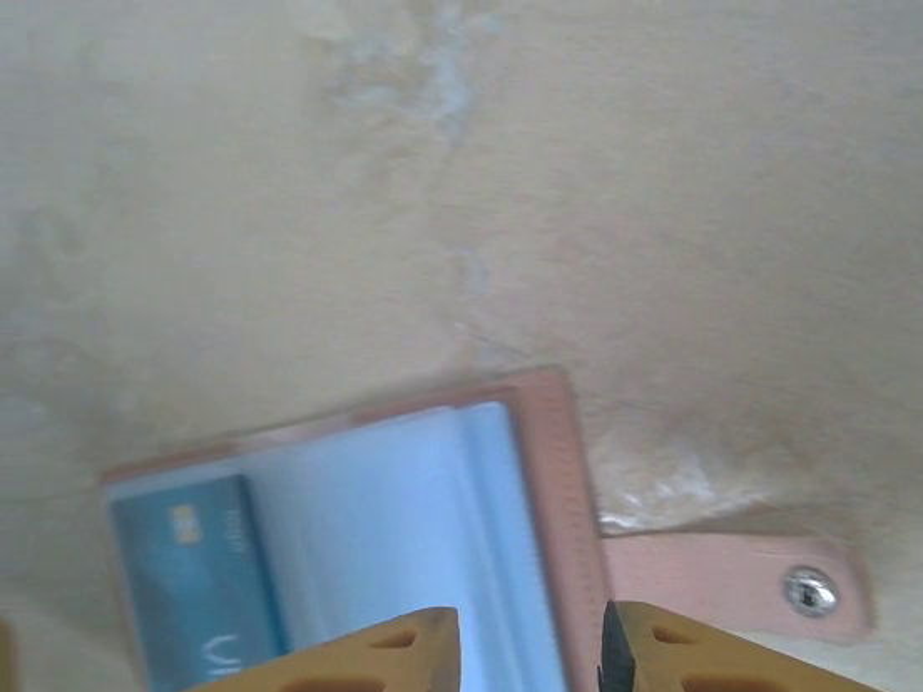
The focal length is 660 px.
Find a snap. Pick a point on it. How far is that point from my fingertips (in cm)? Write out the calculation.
Where the fingertips would meet: pixel (535, 634), depth ≈ 9.4 cm
Snap: pixel (811, 589), depth ≈ 14.0 cm
Forward = object depth - fingertip depth = 14.0 - 9.4 = 4.6 cm
Right of the fingertips ≈ 5.9 cm
Down from the fingertips ≈ 0.7 cm
Total distance = √(forward² + right² + down²) = √(4.6² + 5.9² + 0.7²) = 7.5 cm
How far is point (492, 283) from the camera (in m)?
0.160
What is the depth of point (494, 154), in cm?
15.7
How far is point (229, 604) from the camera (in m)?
0.183
